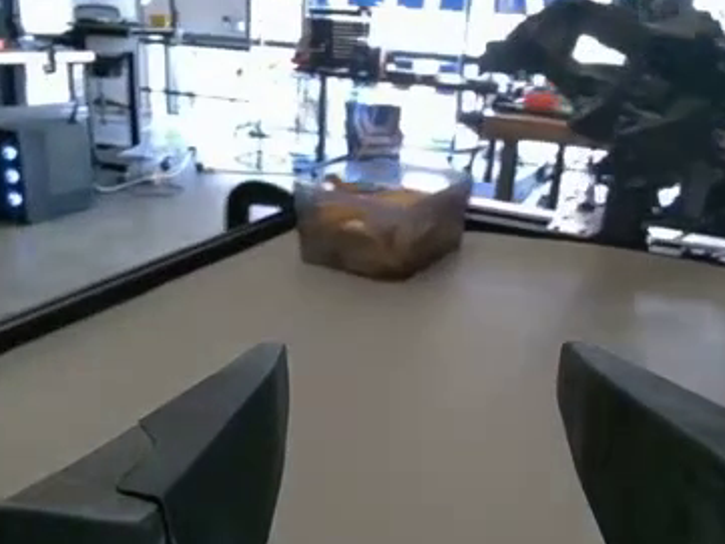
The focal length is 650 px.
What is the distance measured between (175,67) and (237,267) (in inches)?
170.14

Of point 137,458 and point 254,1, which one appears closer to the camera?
point 137,458

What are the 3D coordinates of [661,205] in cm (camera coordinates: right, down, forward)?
(35.3, -7.8, 76.4)

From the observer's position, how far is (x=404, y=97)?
435.3 centimetres

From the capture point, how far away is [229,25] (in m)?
4.251

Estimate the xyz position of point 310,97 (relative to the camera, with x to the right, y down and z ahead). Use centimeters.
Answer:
(-36.0, -120.3, 446.0)

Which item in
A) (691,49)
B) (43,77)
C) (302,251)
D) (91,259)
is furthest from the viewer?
(43,77)

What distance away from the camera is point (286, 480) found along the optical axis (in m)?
0.357

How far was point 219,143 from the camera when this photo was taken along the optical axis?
466.2cm

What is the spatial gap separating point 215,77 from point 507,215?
4072mm

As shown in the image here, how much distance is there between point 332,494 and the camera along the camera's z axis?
0.349 metres

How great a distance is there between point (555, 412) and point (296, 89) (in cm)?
427.9

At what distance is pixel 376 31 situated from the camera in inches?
171.73

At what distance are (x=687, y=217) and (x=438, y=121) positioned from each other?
3.611 metres

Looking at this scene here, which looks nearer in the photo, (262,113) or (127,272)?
(127,272)

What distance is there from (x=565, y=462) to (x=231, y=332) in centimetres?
26.8

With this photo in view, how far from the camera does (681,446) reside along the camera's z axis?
0.072 meters

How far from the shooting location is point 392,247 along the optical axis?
638 mm

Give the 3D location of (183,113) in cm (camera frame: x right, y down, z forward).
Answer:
(-128.0, -113.7, 463.7)

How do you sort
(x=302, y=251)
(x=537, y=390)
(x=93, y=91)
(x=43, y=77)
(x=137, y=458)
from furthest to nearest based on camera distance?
(x=93, y=91) → (x=43, y=77) → (x=302, y=251) → (x=537, y=390) → (x=137, y=458)

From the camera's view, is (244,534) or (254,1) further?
(254,1)

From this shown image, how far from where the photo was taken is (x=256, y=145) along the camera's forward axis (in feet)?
15.162

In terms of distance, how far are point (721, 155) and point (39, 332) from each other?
1.897 ft
